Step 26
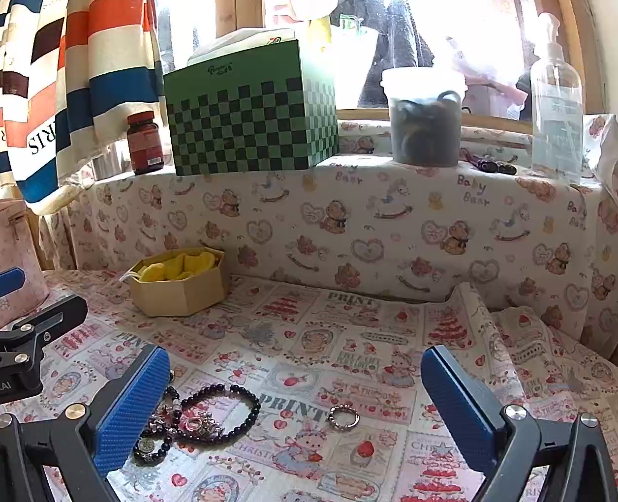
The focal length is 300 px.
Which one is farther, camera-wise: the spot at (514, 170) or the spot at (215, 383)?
the spot at (514, 170)

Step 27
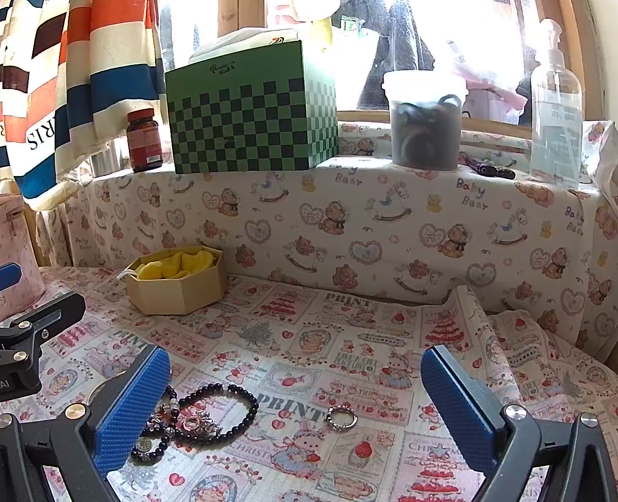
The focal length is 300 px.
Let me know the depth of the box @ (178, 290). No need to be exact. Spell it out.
eleven inches

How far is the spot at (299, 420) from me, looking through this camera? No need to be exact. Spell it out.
seven inches

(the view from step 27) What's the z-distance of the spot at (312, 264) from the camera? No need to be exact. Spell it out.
fourteen inches

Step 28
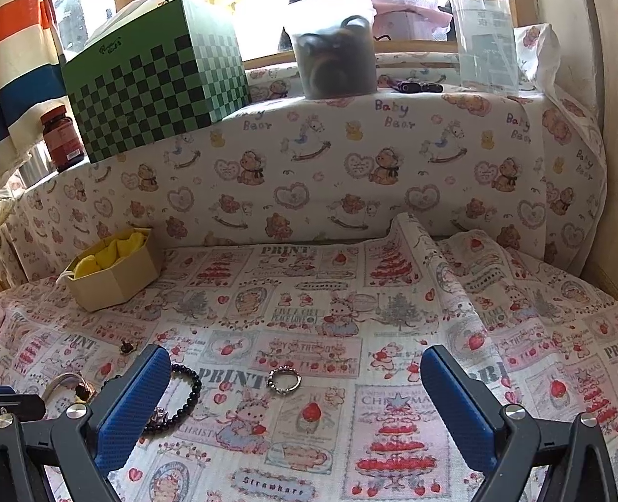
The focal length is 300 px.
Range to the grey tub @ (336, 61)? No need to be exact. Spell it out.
ten inches

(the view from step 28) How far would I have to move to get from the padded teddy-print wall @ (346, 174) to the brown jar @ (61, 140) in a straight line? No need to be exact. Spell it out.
sixteen inches

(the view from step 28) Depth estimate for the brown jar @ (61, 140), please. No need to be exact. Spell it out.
thirteen inches

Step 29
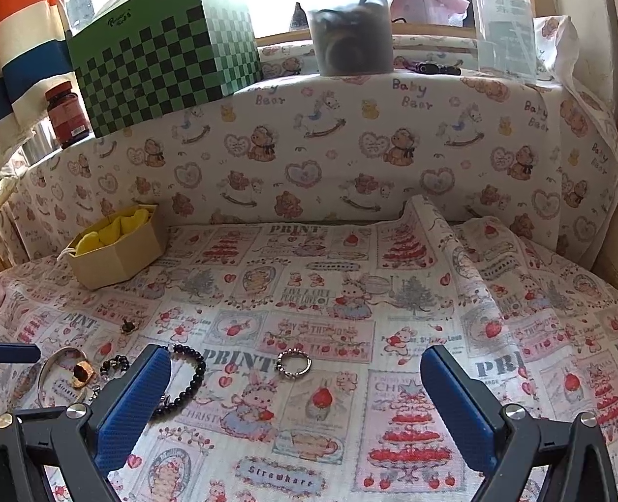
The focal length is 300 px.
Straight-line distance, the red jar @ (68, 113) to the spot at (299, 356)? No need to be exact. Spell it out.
eighteen inches

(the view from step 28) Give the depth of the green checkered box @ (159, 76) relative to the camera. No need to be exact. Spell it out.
nine inches

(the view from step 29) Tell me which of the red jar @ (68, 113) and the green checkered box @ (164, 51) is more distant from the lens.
the red jar

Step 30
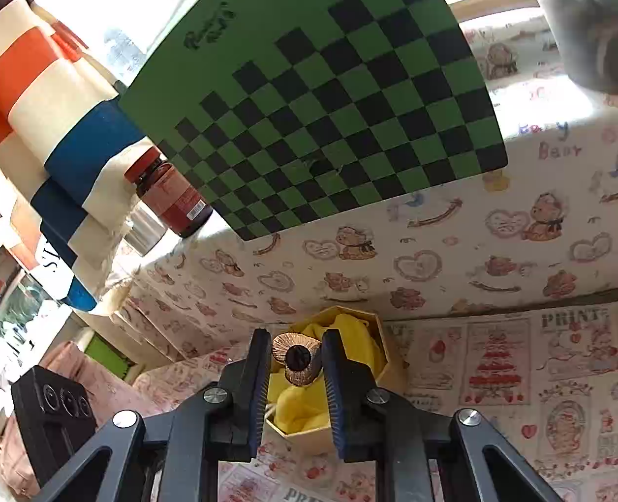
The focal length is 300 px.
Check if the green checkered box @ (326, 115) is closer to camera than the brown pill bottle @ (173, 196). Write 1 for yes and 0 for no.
1

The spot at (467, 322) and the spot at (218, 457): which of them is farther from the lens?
the spot at (467, 322)

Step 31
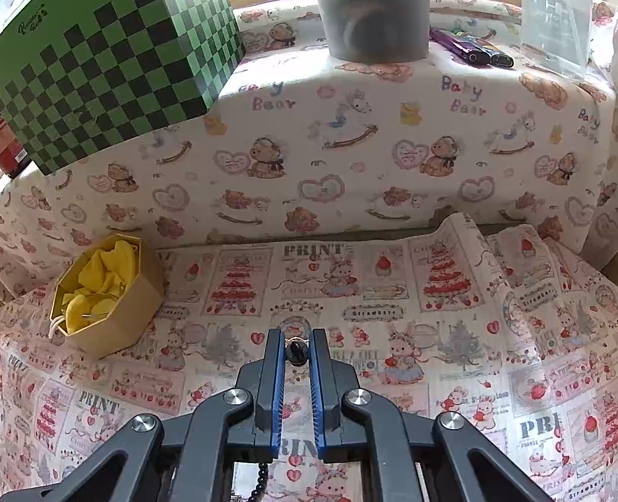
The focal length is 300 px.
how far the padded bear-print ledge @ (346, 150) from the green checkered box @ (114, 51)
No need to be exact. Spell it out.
seven inches

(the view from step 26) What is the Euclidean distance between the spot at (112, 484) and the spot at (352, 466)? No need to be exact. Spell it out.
six inches

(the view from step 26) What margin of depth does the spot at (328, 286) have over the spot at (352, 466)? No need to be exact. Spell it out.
nine inches

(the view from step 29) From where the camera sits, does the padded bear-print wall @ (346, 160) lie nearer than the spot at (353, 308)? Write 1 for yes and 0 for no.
0

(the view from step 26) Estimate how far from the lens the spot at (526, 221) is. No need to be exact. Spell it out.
ten inches

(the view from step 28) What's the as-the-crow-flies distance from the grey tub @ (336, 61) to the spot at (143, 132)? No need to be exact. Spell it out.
eight inches

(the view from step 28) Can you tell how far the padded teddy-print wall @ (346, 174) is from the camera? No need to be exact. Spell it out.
eleven inches

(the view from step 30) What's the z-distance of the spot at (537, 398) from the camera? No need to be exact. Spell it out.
six inches

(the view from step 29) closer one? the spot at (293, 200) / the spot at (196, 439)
the spot at (196, 439)

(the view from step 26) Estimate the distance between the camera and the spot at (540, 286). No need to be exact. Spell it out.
eleven inches

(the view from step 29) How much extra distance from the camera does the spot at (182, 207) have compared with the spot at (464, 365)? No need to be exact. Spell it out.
eight inches

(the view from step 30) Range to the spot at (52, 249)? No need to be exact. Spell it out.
fourteen inches

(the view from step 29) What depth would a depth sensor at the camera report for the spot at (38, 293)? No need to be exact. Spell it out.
eleven inches

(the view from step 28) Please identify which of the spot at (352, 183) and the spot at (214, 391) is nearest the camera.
the spot at (214, 391)

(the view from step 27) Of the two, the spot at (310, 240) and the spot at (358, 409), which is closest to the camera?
the spot at (358, 409)

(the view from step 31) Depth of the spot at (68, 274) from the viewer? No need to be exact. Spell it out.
ten inches

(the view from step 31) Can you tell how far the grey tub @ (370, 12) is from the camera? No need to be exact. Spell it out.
six inches

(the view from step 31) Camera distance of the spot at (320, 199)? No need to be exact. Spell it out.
ten inches

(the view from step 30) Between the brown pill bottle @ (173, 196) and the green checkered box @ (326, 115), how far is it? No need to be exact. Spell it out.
nine inches

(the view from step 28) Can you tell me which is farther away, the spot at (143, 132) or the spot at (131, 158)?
the spot at (131, 158)

